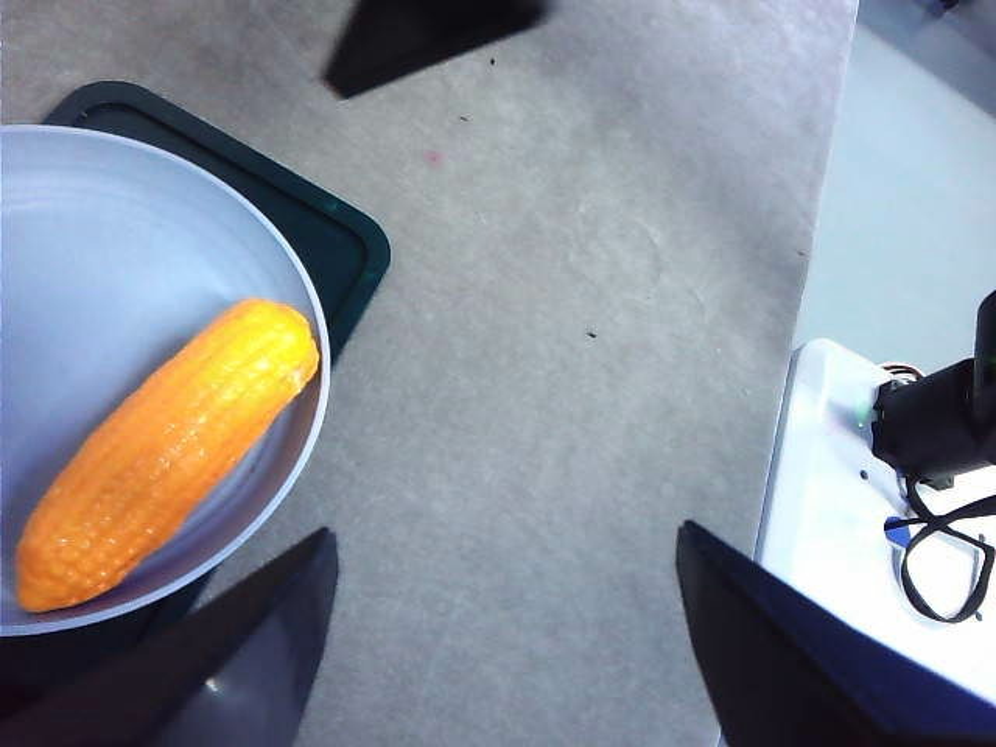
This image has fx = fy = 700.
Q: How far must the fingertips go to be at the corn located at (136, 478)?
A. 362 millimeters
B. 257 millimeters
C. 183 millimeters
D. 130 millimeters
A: C
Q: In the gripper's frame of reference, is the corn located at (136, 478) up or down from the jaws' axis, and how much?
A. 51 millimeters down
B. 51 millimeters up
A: A
